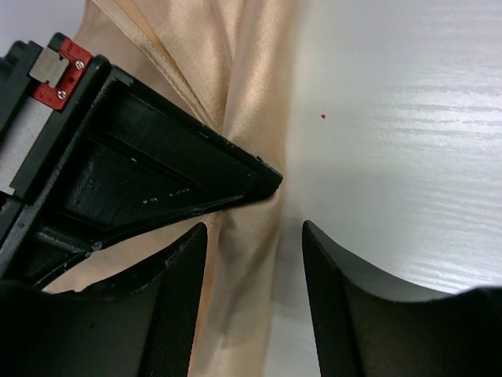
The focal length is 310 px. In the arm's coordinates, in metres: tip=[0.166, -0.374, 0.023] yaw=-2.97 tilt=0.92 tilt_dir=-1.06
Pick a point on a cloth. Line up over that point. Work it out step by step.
Cloth: pixel (215, 56)
Where the gripper would land: (253, 227)
Error right in the picture ≈ -0.025 m
Error up in the picture ≈ 0.090 m
Picture right, in the arm's axes = (cos(yaw), sin(yaw)) = (cos(-2.97), sin(-2.97)) = (-0.985, -0.171)
Picture up, in the arm's axes = (-sin(yaw), cos(yaw)) = (0.171, -0.985)
Move = error right * picture right + error up * picture up = -0.025 * (-0.985, -0.171) + 0.090 * (0.171, -0.985) = (0.040, -0.084) m
New position = tip + move = (0.166, -0.374) + (0.040, -0.084) = (0.206, -0.458) m
Length of the move = sqrt(0.040^2 + (-0.084)^2) = 0.093 m
Already lined up (within 0.02 m)? 0.093 >= 0.02, so no
